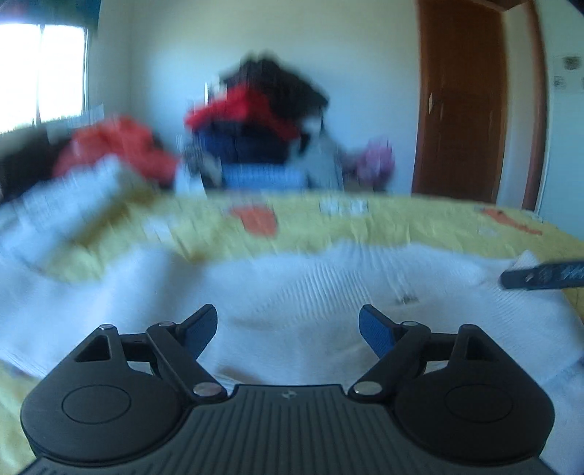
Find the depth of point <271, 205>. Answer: 18.7in
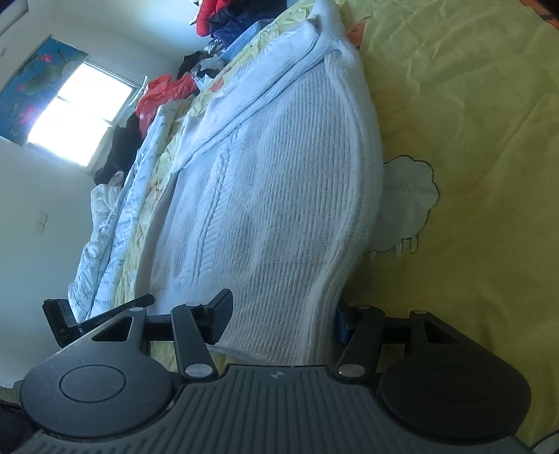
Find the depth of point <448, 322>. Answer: 3.8in
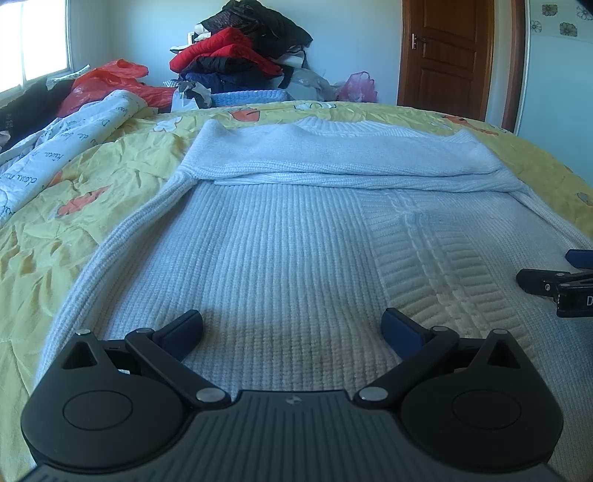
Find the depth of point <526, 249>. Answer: 6.6in
